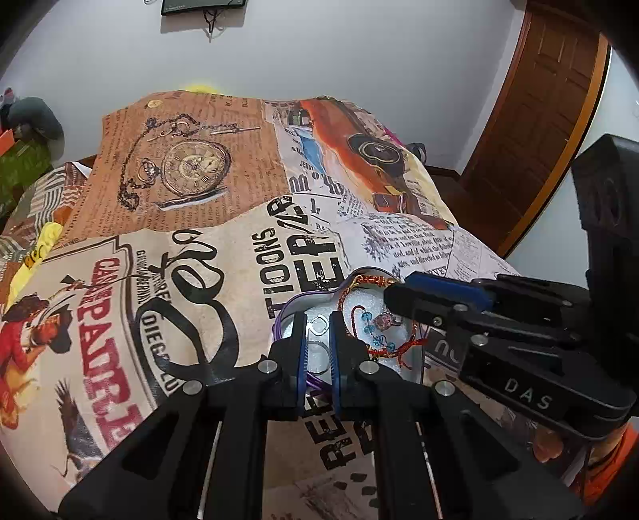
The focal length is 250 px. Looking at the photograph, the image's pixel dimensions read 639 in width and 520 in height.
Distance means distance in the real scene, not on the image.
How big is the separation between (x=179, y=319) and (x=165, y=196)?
0.251m

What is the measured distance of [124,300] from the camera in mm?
151

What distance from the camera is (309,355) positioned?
5.41 inches

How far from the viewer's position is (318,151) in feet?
1.598

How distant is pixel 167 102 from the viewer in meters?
0.372

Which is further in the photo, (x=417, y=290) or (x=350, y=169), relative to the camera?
(x=350, y=169)

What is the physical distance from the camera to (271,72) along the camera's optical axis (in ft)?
3.169

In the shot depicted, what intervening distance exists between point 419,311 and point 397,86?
1.586 metres

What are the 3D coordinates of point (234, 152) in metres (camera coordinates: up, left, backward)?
(0.189, 0.154, -0.392)

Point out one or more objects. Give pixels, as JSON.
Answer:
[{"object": "silver ring", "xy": [318, 324]}, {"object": "red cord bracelet", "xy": [403, 346]}]

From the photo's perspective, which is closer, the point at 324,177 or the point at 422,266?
the point at 422,266

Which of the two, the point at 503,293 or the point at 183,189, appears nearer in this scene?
the point at 503,293

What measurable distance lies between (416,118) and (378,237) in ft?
5.326

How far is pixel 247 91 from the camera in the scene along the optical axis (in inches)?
39.74

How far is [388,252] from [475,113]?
206.2 centimetres

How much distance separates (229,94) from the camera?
0.984 metres

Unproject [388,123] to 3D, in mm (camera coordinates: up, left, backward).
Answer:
(887, -452, -1397)

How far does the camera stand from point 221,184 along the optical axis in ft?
1.178
